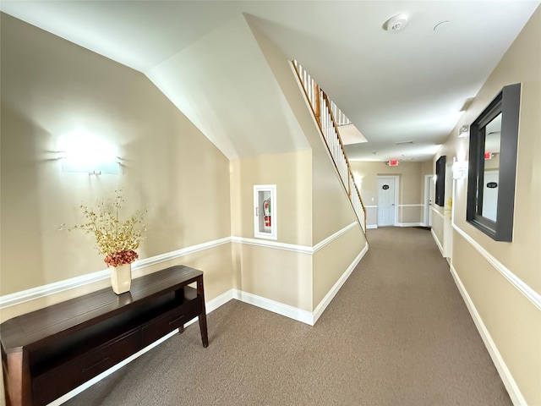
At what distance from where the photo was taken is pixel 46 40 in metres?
1.57

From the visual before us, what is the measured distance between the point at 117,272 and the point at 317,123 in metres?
2.45

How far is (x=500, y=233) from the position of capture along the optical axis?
168 cm

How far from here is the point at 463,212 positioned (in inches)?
124

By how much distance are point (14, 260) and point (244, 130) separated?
2.08 m

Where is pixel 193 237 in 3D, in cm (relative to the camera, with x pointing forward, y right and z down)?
(262, -91, 40)

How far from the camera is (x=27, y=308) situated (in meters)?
1.51

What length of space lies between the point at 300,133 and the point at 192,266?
1938 mm

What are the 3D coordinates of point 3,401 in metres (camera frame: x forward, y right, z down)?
(1.23, -1.47, 1.10)

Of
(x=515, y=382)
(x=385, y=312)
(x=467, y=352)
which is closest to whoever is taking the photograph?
(x=515, y=382)

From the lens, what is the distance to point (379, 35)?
1.62 metres

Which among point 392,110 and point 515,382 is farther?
point 392,110

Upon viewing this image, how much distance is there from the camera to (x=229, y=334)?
241 centimetres

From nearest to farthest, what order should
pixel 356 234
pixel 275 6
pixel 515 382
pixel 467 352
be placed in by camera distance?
pixel 275 6 < pixel 515 382 < pixel 467 352 < pixel 356 234

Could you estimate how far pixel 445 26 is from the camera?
152 centimetres

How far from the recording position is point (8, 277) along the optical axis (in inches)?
56.5

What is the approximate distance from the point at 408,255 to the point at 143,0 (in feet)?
19.5

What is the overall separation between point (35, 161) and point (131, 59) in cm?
111

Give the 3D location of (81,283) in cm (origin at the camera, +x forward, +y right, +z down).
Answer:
(176, -149, 64)

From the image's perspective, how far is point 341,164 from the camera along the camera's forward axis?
12.5 ft

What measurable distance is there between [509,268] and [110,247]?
3063 millimetres

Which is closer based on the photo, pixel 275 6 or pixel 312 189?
pixel 275 6

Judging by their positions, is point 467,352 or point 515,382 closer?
point 515,382
